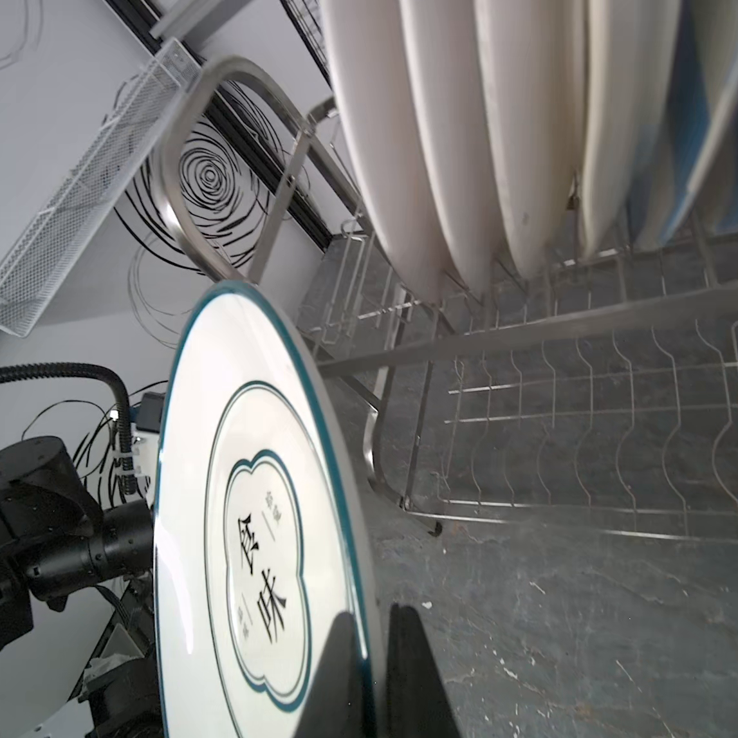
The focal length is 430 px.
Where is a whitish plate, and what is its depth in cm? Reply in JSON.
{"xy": [457, 124], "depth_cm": 12.9}
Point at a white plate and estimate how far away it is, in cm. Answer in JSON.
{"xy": [264, 556], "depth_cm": 15.5}
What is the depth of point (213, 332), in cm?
16.3
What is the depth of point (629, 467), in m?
0.411
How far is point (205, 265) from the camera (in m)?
0.284
